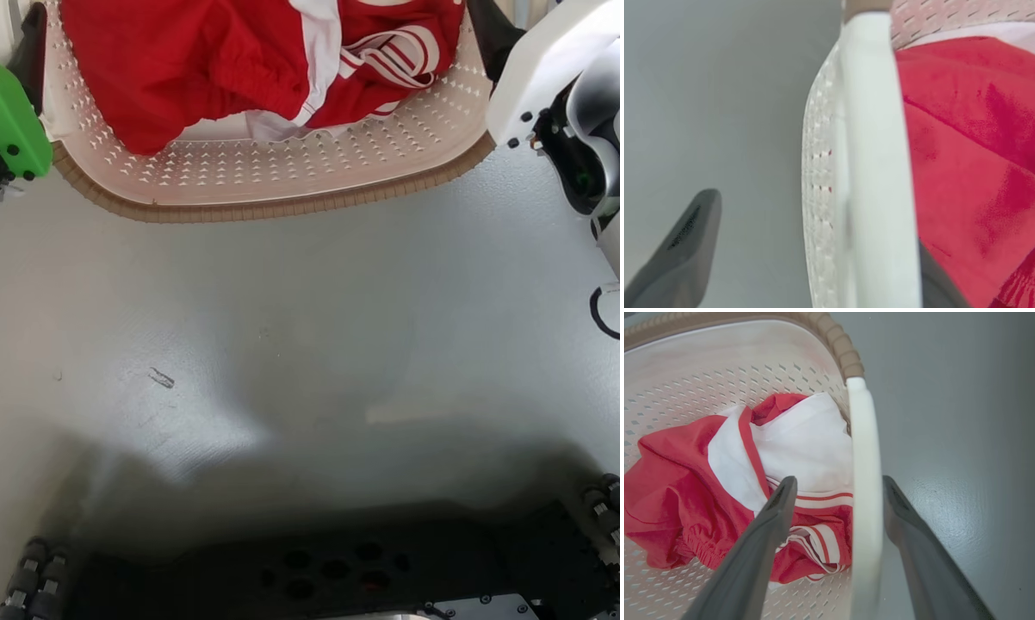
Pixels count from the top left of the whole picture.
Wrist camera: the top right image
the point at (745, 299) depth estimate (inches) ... 8.4
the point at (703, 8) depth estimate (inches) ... 8.0
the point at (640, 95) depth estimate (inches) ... 7.7
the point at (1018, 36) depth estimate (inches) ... 7.3
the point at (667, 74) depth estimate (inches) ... 7.9
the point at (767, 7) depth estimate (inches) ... 8.4
